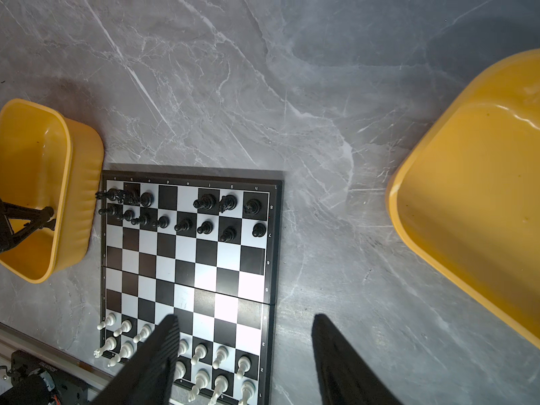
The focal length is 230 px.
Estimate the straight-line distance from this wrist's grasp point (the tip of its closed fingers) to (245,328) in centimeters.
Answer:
22.4

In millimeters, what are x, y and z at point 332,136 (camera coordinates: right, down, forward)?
(70, -72, 271)

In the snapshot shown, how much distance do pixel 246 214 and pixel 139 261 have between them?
0.181m

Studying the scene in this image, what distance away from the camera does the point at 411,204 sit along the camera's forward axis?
10.12 inches

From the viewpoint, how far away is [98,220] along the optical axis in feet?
1.159

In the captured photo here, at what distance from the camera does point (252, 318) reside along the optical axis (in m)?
0.290

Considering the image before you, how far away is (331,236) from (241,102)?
19.3 cm

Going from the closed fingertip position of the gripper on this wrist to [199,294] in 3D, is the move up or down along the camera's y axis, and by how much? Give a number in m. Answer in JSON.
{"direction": "down", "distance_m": 0.069}

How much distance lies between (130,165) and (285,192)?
0.245 metres

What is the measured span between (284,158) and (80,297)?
16.47 inches

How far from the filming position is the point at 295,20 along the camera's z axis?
27.0 centimetres

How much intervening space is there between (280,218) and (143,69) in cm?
28.7

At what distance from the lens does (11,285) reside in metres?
0.415

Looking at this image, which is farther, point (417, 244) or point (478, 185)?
point (478, 185)

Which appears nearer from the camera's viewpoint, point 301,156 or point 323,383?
point 323,383

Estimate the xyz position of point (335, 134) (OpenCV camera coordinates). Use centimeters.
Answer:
(7.3, -7.3, 27.1)

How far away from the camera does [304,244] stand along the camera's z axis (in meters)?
0.286

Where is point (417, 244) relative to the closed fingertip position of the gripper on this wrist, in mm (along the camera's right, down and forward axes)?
(136, -15, 116)

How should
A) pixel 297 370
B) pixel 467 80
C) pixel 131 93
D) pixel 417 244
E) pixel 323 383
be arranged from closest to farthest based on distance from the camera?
pixel 323 383
pixel 417 244
pixel 467 80
pixel 297 370
pixel 131 93

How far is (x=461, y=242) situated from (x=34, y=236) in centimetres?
63.2

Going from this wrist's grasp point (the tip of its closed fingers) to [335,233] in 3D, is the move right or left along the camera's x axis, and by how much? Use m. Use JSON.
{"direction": "right", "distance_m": 0.087}

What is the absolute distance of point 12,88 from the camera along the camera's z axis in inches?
14.87

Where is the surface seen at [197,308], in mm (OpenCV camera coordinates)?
(-100, 135, 305)

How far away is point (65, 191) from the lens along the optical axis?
0.932 feet

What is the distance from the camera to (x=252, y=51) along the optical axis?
0.927ft

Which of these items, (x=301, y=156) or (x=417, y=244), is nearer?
(x=417, y=244)

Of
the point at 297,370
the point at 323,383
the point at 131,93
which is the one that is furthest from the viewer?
the point at 131,93
